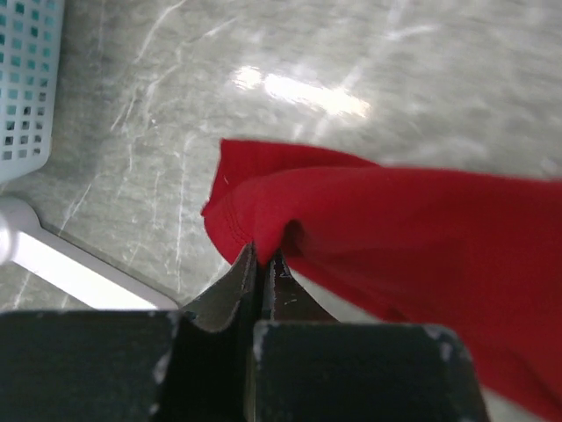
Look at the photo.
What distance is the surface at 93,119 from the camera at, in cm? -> 27 cm.
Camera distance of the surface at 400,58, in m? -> 0.20 m.
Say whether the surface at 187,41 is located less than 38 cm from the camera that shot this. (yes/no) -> Yes.
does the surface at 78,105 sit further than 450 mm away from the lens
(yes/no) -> No.
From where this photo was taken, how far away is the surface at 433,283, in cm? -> 21 cm.
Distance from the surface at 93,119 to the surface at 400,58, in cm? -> 23 cm.
